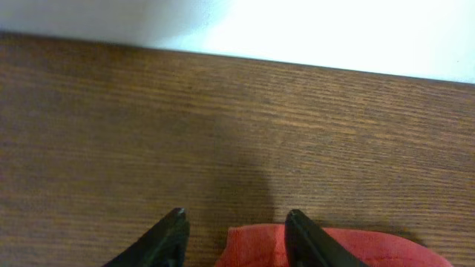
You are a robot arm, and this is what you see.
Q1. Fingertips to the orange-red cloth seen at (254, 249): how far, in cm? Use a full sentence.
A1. The straight-line distance between the gripper tips and the orange-red cloth seen at (254, 249) is 1.8 centimeters.

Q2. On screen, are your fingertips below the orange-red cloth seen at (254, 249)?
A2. No.

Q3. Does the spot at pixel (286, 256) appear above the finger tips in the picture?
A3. No.

